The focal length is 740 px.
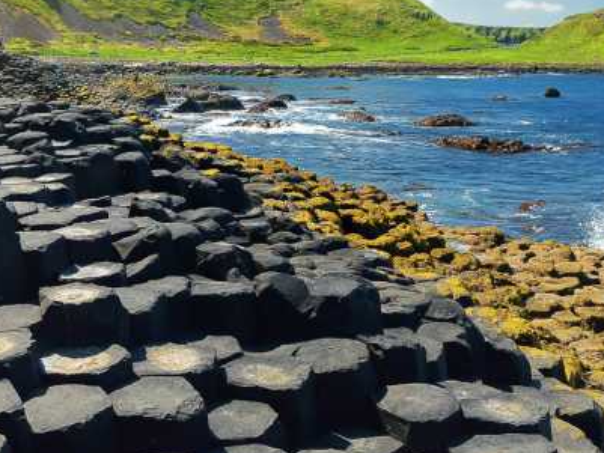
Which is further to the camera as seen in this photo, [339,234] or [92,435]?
[339,234]

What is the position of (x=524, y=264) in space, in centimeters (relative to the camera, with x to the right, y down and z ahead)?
(437, 73, 1578)

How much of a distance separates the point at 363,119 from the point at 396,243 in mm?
32896

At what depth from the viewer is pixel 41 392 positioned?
483cm

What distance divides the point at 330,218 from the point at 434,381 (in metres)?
8.49

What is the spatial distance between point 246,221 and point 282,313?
381cm

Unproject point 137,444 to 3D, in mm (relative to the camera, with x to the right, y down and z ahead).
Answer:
(-1046, 1393, 4686)

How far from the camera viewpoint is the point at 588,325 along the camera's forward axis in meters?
12.4

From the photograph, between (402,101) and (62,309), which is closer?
(62,309)

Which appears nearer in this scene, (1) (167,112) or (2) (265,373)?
(2) (265,373)

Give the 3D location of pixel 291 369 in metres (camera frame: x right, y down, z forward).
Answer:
(-0.09, 1.05, 5.59)

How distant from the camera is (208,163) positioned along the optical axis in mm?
16058

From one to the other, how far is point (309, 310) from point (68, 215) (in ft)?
9.34

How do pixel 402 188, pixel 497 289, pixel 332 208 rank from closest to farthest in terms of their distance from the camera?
pixel 497 289 < pixel 332 208 < pixel 402 188

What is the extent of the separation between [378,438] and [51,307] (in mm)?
2572

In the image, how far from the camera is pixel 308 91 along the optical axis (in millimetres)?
71932

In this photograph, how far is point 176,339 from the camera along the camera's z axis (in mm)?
6095

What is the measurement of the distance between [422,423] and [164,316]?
7.11ft

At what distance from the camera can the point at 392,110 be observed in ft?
180

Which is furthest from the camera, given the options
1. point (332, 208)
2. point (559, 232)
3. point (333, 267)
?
point (559, 232)

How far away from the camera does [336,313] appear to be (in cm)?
648

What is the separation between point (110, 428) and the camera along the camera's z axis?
462cm

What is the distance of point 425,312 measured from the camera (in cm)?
753
